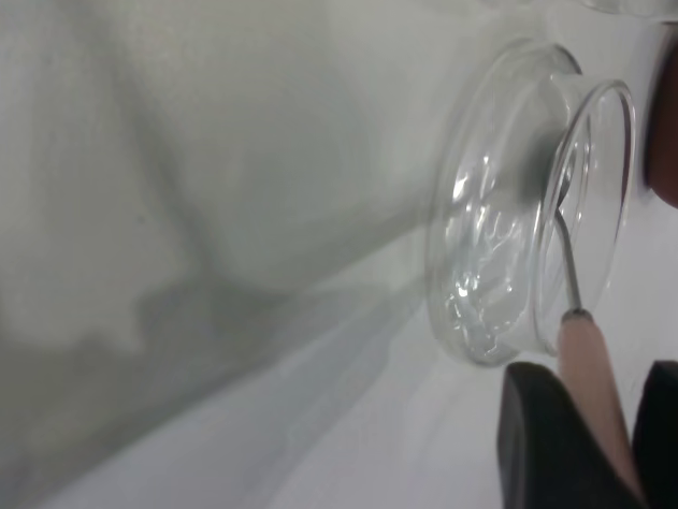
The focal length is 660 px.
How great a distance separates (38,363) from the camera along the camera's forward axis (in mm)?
92

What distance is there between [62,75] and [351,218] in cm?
7.1

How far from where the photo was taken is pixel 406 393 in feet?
0.60

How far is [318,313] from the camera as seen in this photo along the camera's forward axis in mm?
141

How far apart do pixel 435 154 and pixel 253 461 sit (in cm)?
8.5

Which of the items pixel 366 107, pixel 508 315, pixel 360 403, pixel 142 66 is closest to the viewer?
pixel 142 66

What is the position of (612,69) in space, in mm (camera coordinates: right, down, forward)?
(108, -74, 263)

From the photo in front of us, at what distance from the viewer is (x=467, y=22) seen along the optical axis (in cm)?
16.5

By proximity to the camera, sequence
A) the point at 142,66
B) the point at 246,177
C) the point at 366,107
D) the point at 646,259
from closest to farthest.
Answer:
1. the point at 142,66
2. the point at 246,177
3. the point at 366,107
4. the point at 646,259

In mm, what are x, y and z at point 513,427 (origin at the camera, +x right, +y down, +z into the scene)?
(29, 29, 110)

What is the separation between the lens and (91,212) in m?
0.09

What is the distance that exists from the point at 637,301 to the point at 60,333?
0.37 metres

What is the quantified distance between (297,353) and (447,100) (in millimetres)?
74

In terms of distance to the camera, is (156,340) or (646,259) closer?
(156,340)

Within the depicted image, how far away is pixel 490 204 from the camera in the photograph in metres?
0.20

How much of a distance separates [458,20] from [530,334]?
129 mm

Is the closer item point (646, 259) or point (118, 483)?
point (118, 483)

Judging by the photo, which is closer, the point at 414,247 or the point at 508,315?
the point at 414,247

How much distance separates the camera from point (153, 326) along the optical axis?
10.6 centimetres

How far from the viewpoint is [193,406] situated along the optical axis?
0.12 metres

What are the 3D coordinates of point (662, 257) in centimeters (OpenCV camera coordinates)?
(20.8, 0.2, 42.4)

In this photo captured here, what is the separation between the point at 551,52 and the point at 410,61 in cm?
8.2

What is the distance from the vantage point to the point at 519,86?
19.6 centimetres
